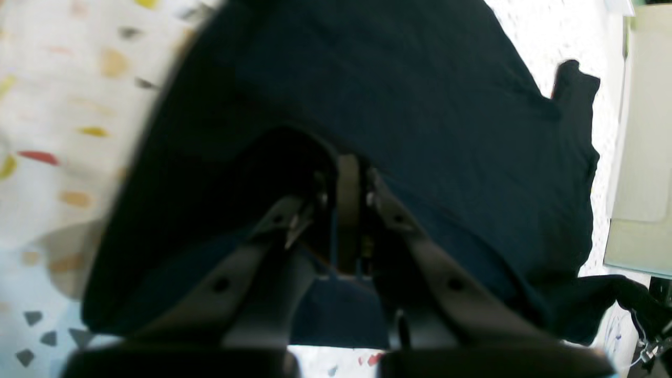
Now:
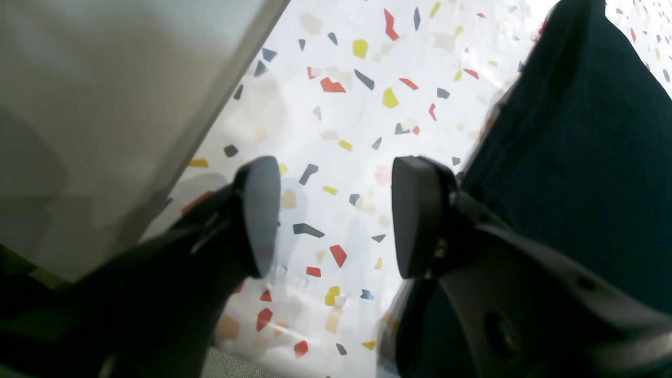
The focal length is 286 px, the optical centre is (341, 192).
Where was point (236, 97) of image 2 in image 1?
out of view
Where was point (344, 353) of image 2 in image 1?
out of view
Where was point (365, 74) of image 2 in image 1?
out of view
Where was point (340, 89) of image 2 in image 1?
out of view
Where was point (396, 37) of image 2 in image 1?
out of view
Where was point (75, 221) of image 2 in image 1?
out of view
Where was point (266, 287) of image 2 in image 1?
out of view
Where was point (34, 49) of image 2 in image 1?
out of view
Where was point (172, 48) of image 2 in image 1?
out of view
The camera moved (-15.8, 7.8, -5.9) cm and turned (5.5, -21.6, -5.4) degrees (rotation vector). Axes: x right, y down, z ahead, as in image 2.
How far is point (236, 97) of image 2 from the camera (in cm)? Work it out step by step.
In image 1: out of view, so can't triangulate
Depth ≈ 15.8 cm
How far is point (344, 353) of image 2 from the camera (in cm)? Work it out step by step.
In image 1: out of view, so can't triangulate
Depth ≈ 17.9 cm
